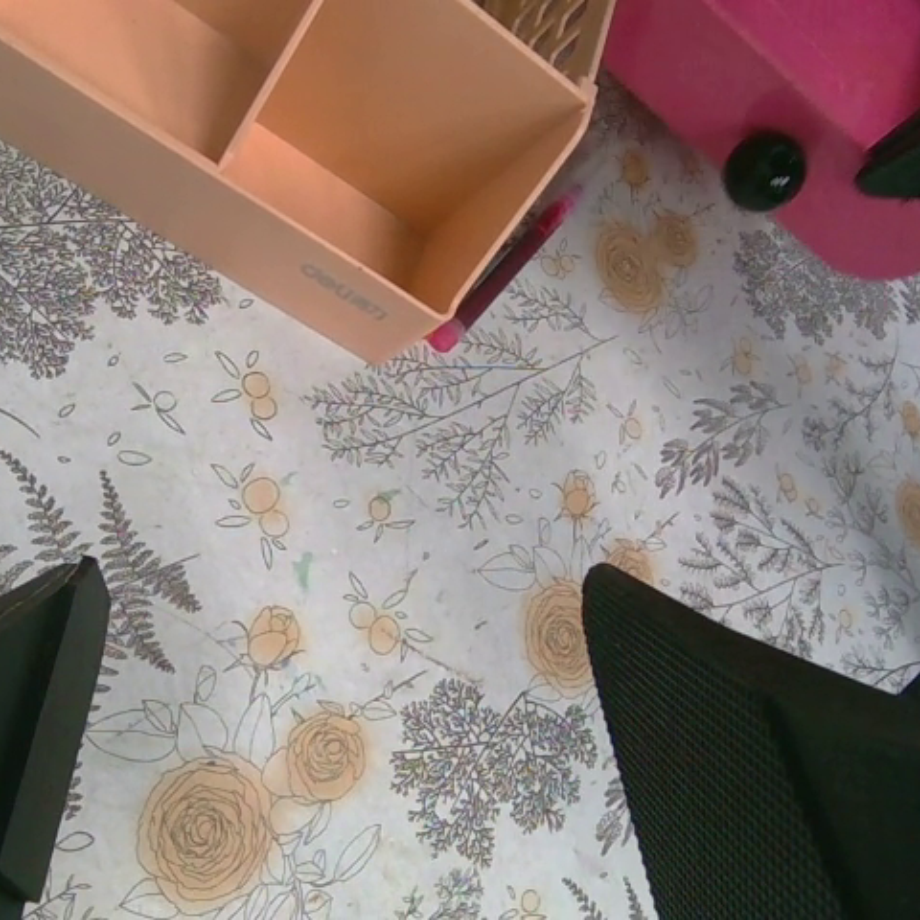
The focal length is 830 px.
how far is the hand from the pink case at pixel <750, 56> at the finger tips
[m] 0.274 m
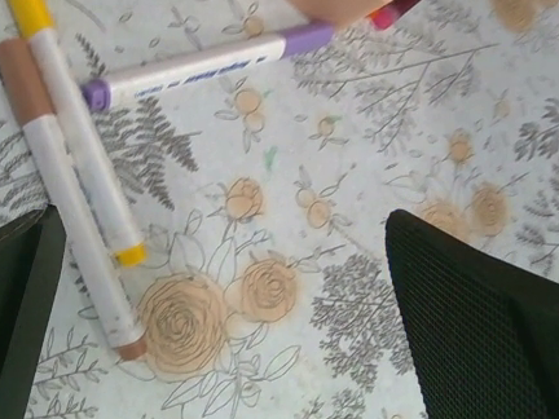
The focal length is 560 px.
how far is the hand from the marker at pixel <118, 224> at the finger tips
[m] 0.066 m
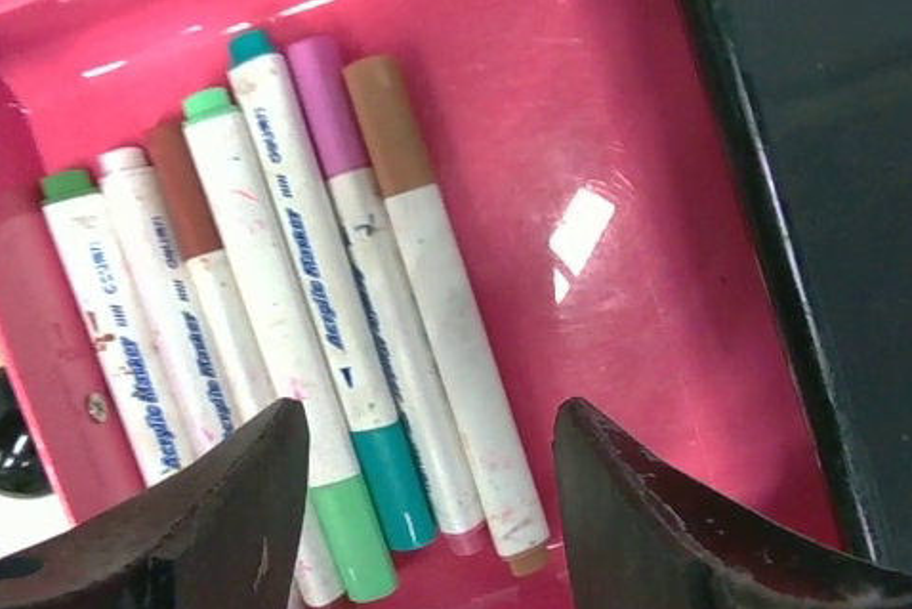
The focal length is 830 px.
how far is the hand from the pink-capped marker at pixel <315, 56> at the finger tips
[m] 0.083 m
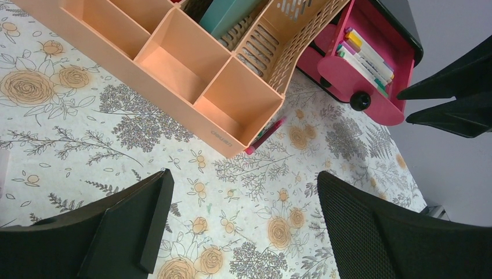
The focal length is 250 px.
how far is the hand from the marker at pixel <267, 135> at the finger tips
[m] 0.246 m
